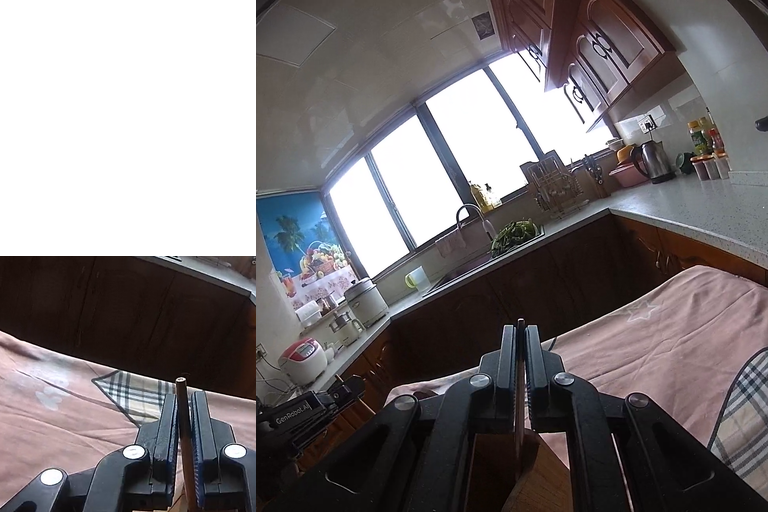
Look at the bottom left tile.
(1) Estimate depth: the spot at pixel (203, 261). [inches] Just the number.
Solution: 50.7
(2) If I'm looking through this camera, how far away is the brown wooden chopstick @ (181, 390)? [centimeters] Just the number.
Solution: 11.2
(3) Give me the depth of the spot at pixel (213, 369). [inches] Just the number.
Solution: 52.0
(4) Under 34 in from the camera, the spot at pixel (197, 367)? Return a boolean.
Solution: False
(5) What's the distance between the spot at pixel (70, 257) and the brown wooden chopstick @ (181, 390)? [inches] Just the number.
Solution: 44.0
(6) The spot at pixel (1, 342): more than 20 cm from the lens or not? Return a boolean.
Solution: True
